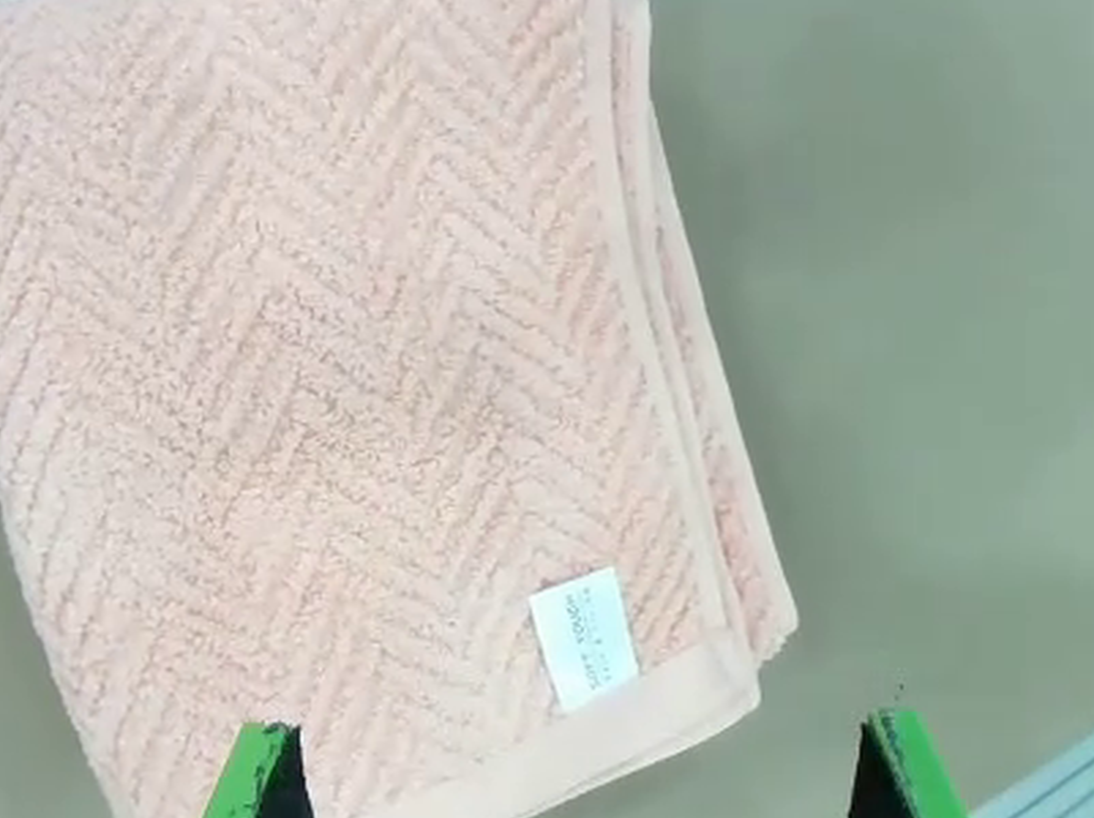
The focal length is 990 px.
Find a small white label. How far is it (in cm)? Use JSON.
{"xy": [587, 636], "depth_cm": 27.5}
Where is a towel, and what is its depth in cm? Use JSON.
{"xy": [331, 328], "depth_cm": 24.0}
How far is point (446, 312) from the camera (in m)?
0.251
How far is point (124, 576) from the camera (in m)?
0.227
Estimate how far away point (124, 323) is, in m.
0.221
